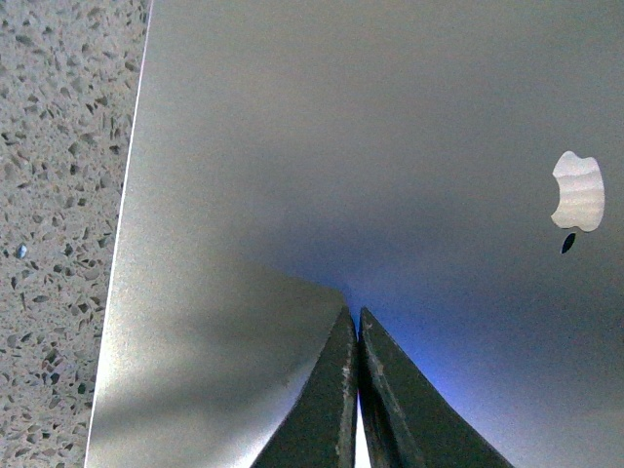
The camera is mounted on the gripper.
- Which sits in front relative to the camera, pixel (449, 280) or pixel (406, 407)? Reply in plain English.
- Pixel (406, 407) is closer to the camera.
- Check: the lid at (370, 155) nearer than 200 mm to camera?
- yes
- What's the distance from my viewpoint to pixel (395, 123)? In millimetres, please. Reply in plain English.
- Estimated at 107 mm.
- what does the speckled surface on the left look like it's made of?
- It looks like terrazzo or a similar speckled stone.
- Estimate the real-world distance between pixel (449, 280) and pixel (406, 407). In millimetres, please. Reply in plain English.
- The distance is about 57 mm.
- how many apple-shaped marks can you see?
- just one
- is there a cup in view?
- No, there's no cup in view.
